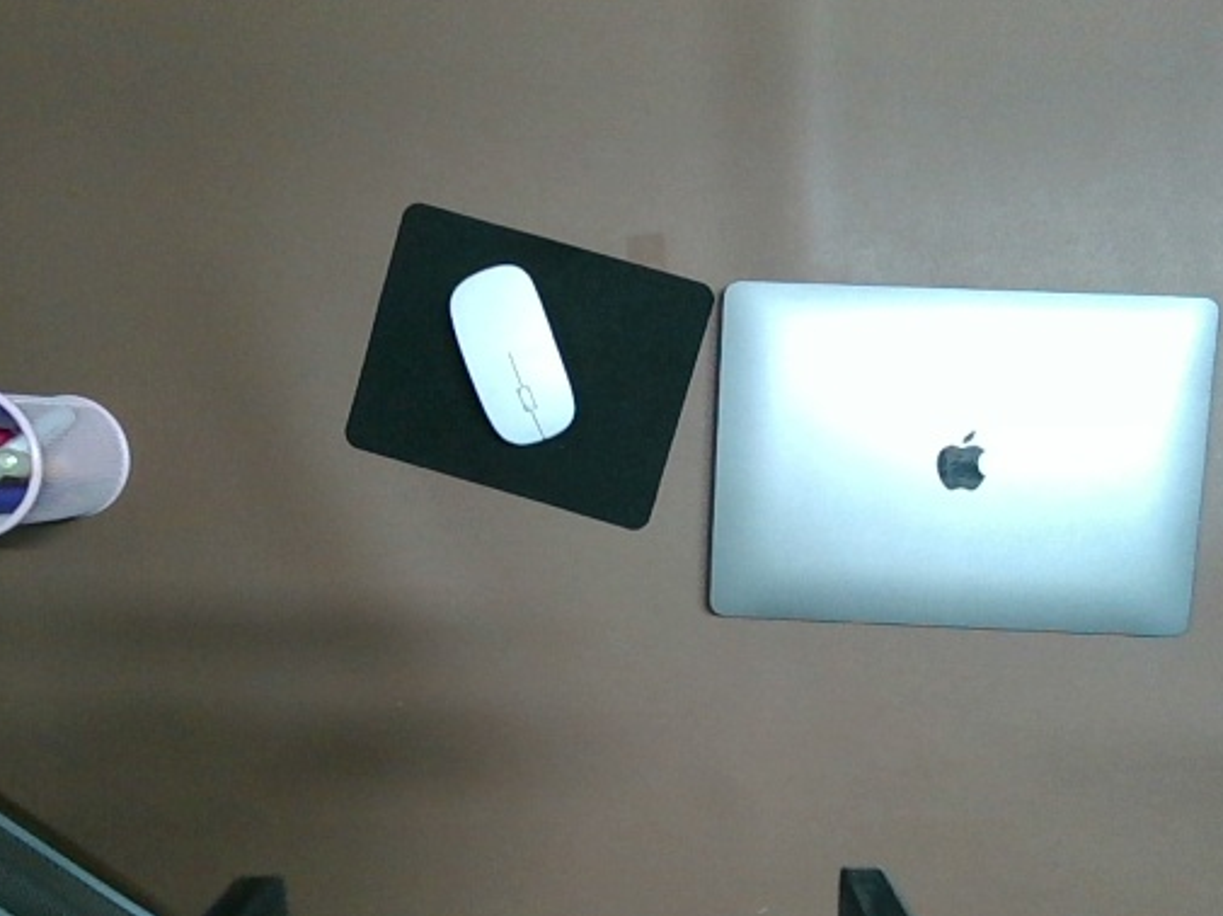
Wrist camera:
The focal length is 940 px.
From the image, the width of the laptop is estimated at 209 millimeters.
End to end, the laptop spans about 300 millimeters.
The laptop is at a depth of 587 millimeters.
